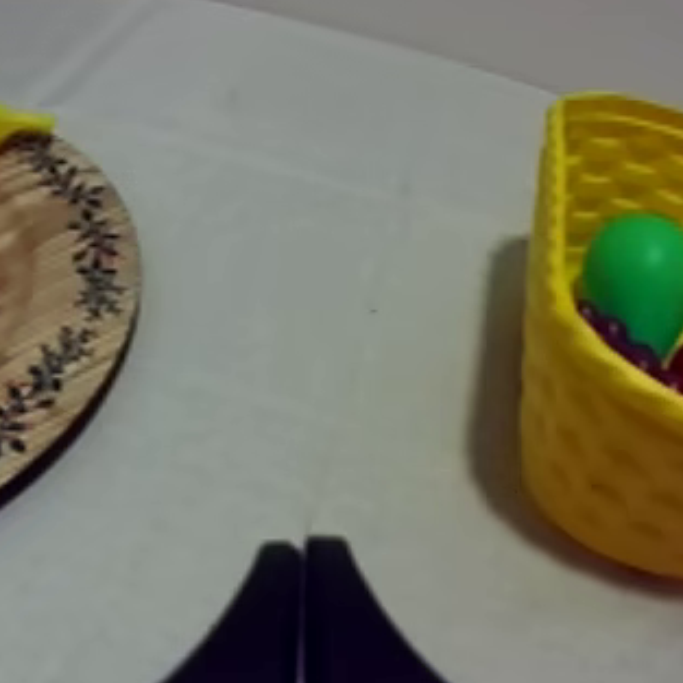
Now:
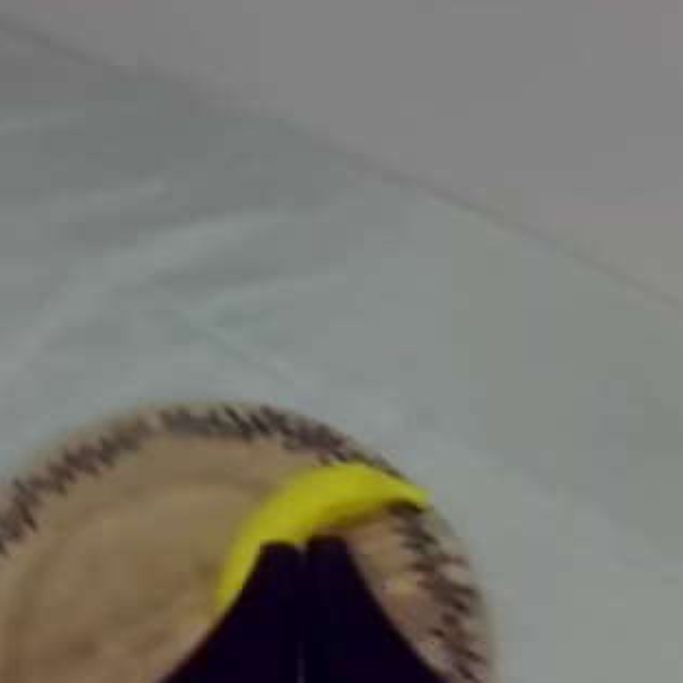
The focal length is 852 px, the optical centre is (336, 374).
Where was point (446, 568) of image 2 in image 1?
[76, 178]
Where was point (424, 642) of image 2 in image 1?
[57, 237]
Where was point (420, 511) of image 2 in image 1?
[49, 142]
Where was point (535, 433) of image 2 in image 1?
[165, 99]
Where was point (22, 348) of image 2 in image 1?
out of view
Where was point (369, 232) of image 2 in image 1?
out of view
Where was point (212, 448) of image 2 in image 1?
out of view
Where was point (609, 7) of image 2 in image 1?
out of view
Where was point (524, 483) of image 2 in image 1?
[157, 130]
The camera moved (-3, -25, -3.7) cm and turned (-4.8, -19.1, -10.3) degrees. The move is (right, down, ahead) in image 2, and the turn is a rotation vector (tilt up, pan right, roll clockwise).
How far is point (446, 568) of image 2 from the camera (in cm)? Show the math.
In image 1: (76, 178)
Lens distortion: too large to triangulate
Estimated depth ~ 45.7 cm
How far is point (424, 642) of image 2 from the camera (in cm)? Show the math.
In image 1: (57, 237)
Lens distortion: too large to triangulate
Estimated depth ~ 43.2 cm
